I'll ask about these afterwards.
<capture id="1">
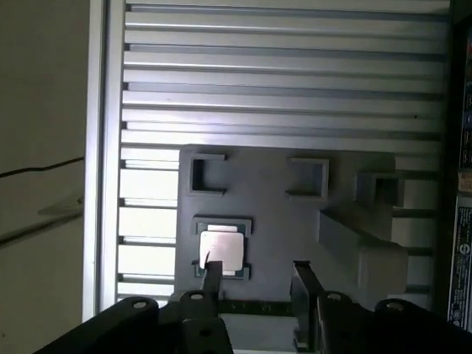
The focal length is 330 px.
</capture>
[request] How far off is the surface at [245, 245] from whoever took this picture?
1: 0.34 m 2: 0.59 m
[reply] 1
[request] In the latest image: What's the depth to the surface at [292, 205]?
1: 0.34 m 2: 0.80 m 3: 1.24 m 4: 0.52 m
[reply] 1
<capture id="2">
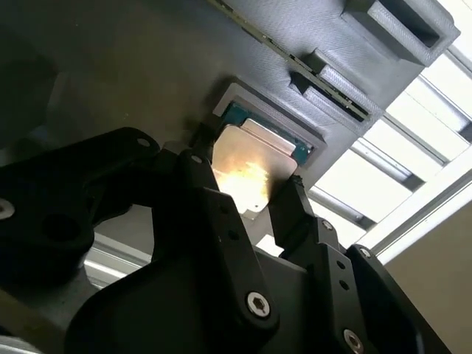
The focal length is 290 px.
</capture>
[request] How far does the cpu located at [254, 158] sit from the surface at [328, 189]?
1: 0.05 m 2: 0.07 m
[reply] 2
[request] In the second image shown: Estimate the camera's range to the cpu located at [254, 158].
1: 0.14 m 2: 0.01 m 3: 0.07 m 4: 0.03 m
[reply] 1
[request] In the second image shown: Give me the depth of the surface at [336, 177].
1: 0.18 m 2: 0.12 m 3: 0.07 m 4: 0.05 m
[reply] 1
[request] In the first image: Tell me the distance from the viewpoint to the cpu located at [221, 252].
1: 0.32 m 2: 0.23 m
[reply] 1
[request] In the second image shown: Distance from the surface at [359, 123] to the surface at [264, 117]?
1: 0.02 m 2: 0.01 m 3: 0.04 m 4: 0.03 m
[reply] 3
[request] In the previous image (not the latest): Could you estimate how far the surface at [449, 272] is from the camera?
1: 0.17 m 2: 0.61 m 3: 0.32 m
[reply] 3
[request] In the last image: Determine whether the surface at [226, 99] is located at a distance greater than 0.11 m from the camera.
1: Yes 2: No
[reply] 1
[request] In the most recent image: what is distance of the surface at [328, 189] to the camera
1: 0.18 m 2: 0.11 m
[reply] 1
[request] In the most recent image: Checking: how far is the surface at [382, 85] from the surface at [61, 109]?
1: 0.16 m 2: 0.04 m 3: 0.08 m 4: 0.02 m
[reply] 1
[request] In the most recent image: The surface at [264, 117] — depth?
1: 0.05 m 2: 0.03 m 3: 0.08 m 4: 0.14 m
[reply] 4
